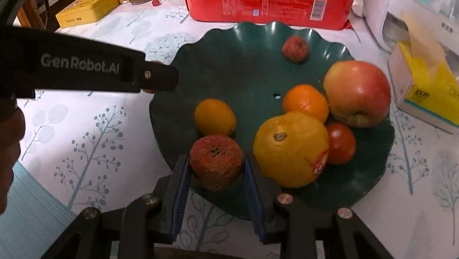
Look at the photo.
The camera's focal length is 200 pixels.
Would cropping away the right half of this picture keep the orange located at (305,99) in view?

No

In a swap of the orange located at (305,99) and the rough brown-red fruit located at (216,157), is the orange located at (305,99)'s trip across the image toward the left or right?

Left

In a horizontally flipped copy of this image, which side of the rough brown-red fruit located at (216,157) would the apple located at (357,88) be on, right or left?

Left

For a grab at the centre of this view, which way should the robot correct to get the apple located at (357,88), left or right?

Right

